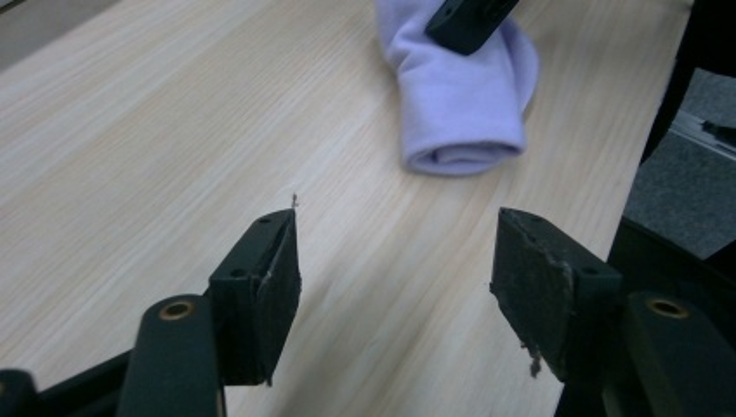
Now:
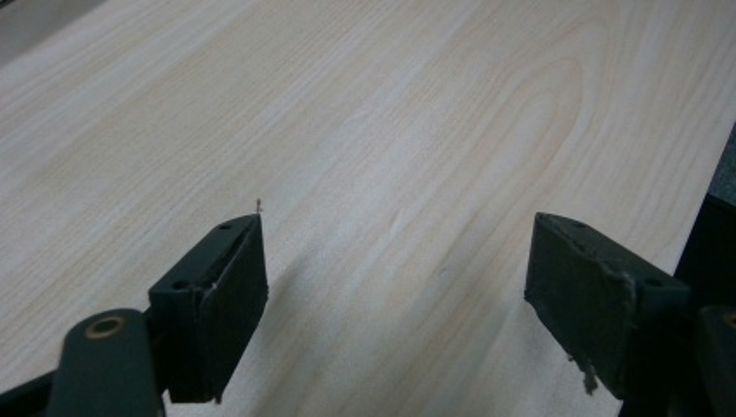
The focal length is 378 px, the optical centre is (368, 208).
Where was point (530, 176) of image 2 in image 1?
[457, 240]
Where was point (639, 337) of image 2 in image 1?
on the gripper
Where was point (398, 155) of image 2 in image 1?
[332, 222]
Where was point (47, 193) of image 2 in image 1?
out of view
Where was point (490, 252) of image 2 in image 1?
[419, 318]
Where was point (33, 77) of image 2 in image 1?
out of view
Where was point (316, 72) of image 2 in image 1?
[253, 136]
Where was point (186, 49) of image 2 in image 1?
[119, 112]
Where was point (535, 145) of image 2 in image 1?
[462, 208]
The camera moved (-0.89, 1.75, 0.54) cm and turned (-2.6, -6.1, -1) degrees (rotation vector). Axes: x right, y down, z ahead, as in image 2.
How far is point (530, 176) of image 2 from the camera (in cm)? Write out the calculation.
In image 1: (457, 240)
Lens distortion: small
Without the rotation = (457, 240) rotated by (2.6, 6.1, 1) degrees = (500, 225)
Shift in y = 225 - 176 = 49 px
Pixels from centre = 225 - 208 = 17 px
Depth = (focal length * move down - pixels from centre * move ahead) / shift = (378 * 1.75 - 17 * 0.54) / 49 = (661.5 - 9.18) / 49 = 652.32 / 49 = 13.3 cm
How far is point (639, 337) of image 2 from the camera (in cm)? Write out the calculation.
In image 1: it moves with the camera, so can't triangulate
Depth by eye ≈ 6.3 cm
